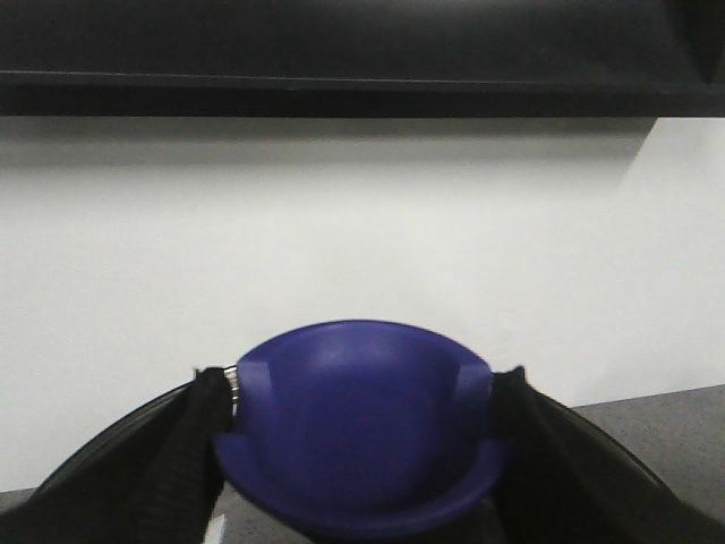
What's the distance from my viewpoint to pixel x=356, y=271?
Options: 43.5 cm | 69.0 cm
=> 43.5 cm
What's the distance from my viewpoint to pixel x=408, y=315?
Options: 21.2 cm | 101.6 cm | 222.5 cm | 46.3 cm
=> 46.3 cm
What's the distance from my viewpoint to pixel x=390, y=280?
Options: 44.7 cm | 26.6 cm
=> 44.7 cm
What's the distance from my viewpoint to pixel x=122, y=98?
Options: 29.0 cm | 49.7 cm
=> 29.0 cm
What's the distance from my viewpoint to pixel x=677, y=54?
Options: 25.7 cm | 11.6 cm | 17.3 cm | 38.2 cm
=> 38.2 cm
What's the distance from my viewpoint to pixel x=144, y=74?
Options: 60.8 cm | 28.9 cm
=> 28.9 cm
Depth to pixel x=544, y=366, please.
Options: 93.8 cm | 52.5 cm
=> 52.5 cm
